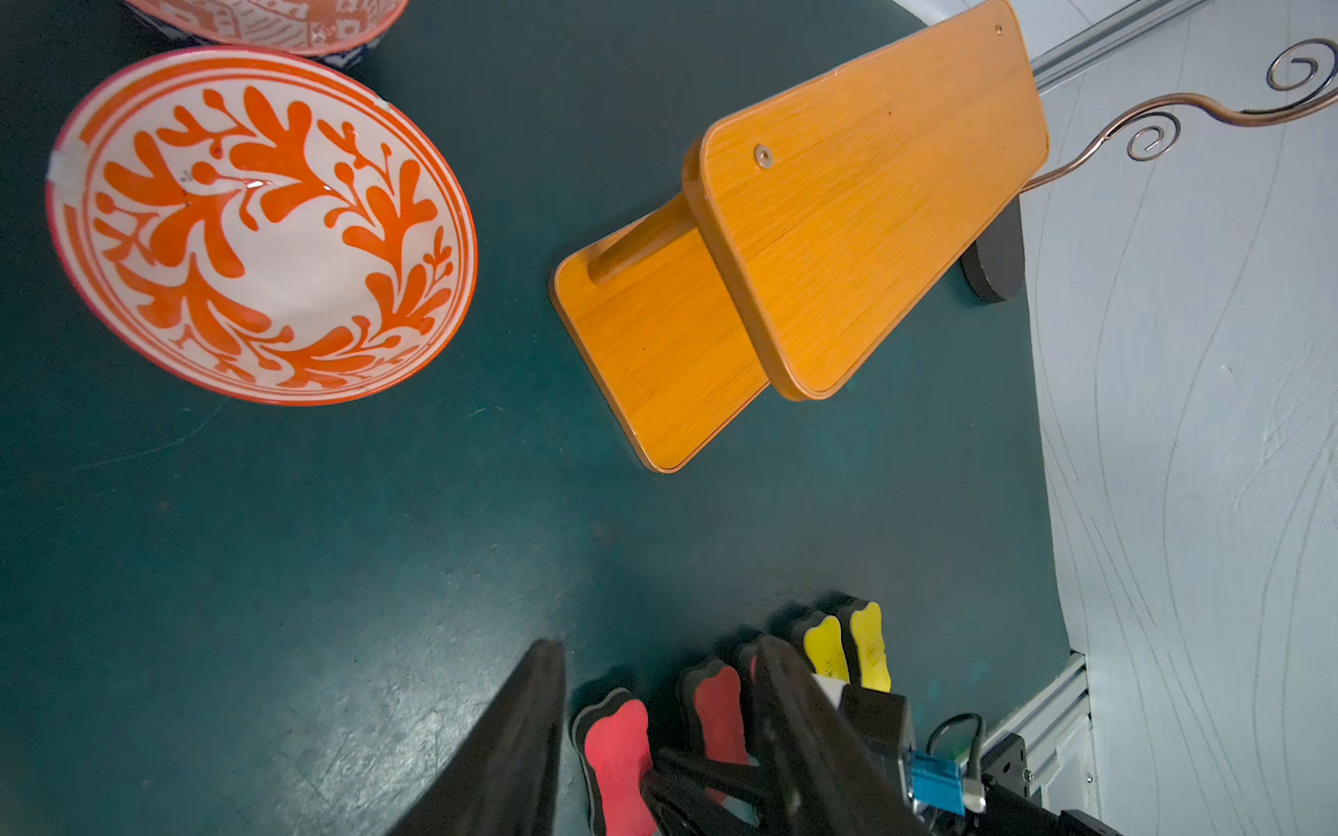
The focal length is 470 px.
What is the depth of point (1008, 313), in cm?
57.4
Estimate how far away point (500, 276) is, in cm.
25.1
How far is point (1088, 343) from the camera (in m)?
0.590
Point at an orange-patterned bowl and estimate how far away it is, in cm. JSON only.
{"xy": [262, 221], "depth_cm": 18.8}
